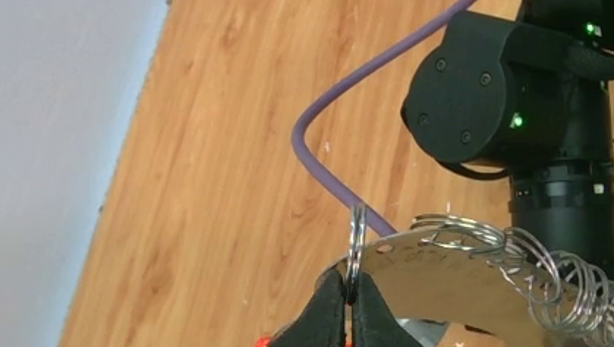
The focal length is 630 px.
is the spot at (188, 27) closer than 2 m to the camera Yes
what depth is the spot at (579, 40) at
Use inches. It's roughly 12.6 in from the lens.
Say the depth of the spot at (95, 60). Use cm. The camera is 85.0 cm from the spot at (95, 60).
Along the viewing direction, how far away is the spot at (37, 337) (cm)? It's about 77.6 cm away.
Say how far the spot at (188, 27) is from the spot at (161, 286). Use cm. 35.7 cm or so.
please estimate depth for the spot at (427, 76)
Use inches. Roughly 11.8 in from the viewpoint.
